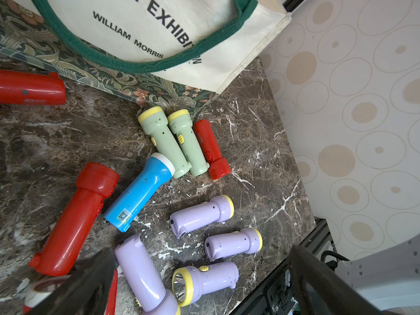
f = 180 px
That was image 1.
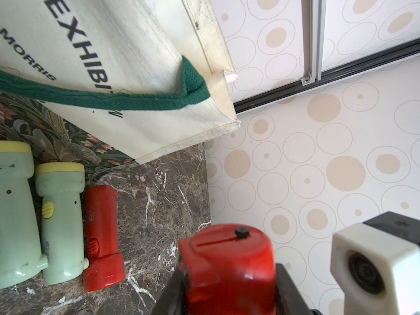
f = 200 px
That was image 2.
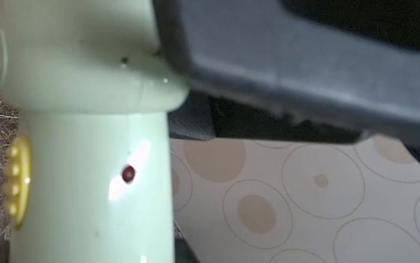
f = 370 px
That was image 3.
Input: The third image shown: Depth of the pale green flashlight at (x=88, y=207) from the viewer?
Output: 67 millimetres.
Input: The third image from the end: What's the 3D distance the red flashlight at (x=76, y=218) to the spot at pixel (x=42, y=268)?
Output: 51 millimetres.
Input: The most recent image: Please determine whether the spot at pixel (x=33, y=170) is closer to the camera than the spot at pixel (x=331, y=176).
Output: Yes.
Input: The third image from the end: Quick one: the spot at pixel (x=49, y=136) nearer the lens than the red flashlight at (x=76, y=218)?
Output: No.
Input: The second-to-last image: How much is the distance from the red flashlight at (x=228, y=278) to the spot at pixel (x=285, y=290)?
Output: 25 millimetres.
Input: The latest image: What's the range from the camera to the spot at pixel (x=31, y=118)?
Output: 64 millimetres.
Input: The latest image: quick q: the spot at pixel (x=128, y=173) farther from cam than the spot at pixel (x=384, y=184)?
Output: No.
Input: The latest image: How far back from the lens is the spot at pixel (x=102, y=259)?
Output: 69 millimetres.
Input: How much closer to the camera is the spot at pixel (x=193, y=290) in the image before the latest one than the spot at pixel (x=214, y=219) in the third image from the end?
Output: 254 millimetres.
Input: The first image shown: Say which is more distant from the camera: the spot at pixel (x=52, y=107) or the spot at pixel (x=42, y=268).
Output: The spot at pixel (x=52, y=107).
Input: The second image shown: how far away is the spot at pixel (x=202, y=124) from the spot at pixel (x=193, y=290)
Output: 159 millimetres.
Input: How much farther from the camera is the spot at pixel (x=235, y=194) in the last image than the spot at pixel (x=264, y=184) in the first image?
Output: 196 millimetres.
